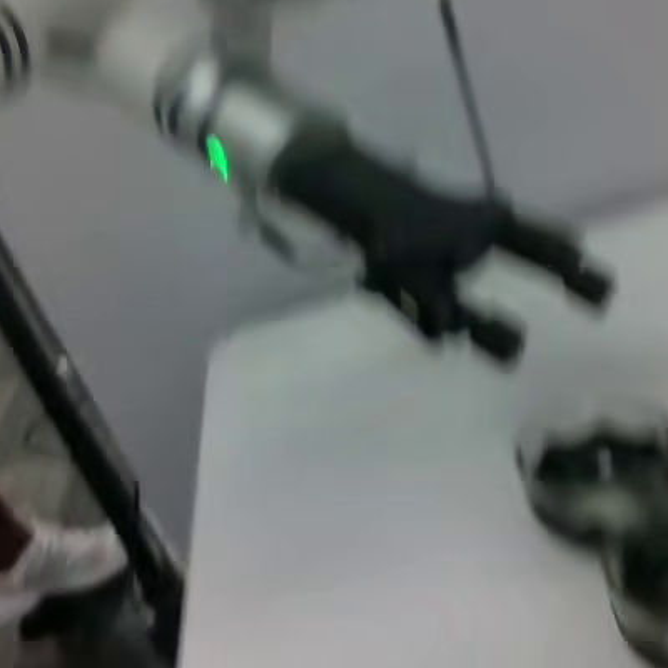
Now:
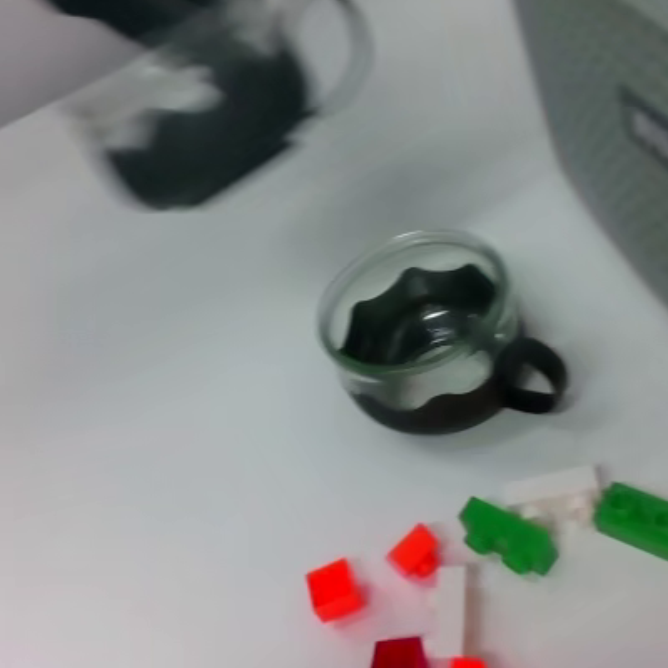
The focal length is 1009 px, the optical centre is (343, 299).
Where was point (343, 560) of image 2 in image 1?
out of view
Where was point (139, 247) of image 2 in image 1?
[396, 443]
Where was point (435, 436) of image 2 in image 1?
out of view
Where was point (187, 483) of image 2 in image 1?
out of view
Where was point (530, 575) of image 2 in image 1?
out of view
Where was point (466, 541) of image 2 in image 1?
out of view
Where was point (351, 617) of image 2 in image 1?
out of view
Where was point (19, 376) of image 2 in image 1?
[277, 546]
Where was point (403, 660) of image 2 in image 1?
out of view
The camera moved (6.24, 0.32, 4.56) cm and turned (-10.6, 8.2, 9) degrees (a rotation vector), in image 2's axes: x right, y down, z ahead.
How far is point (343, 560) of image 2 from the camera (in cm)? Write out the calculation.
In image 1: out of view, so can't triangulate
Depth by eye ≈ 35.2 cm
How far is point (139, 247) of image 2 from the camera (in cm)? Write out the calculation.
In image 1: (396, 443)
Lens distortion: small
Without the rotation = (396, 443) rotated by (10.6, -8.2, -9) degrees = (259, 257)
Parallax in x = 259 - 139 = 120 px
Pixels from centre = 259 - 343 = -84 px
Depth = (focal length × move right - pixels from centre × move ahead) / parallax = (1009 × 6.24 - (-84) × 4.56) / 120 = (6296.16 - (-383.04)) / 120 = 6679.2 / 120 = 55.7 cm
